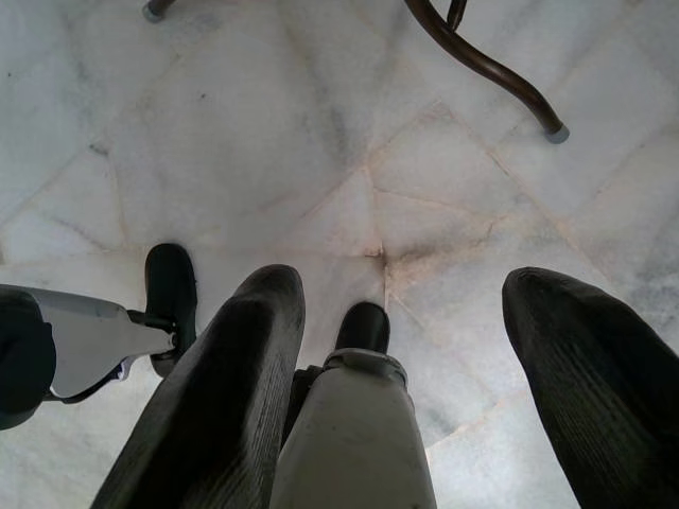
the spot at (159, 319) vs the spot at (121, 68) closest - The spot at (159, 319)
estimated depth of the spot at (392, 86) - 623 mm
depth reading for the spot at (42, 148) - 653 mm
